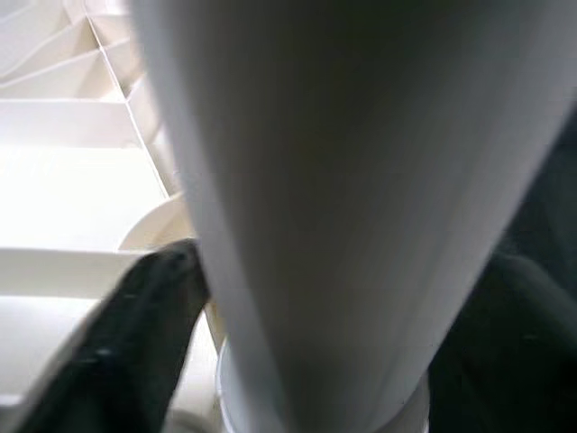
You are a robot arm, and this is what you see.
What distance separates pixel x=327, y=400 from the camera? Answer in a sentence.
The camera sees pixel x=327, y=400 at a depth of 0.064 m.
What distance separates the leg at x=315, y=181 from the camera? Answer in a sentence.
The camera sees the leg at x=315, y=181 at a depth of 0.050 m.
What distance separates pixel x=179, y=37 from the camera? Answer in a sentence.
The camera sees pixel x=179, y=37 at a depth of 0.048 m.
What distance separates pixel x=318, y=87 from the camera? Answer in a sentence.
The camera sees pixel x=318, y=87 at a depth of 0.043 m.
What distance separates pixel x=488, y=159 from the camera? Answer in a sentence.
The camera sees pixel x=488, y=159 at a depth of 0.052 m.
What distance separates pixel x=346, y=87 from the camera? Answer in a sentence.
The camera sees pixel x=346, y=87 at a depth of 0.042 m.
